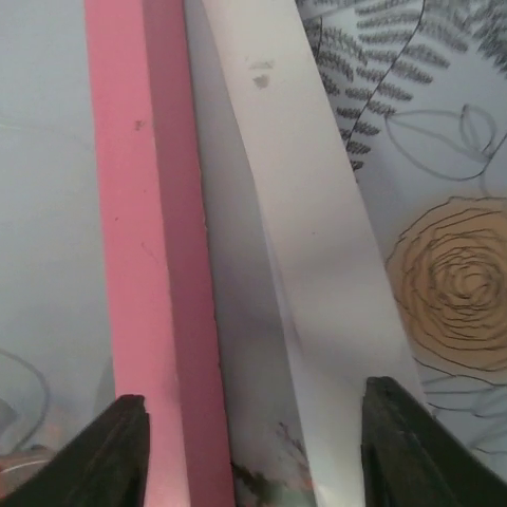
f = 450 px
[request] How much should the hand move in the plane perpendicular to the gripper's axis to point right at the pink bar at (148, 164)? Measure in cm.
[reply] Left by 2.3 cm / up by 4.3 cm
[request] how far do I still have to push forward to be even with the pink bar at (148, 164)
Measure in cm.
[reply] Roughly 4.3 cm
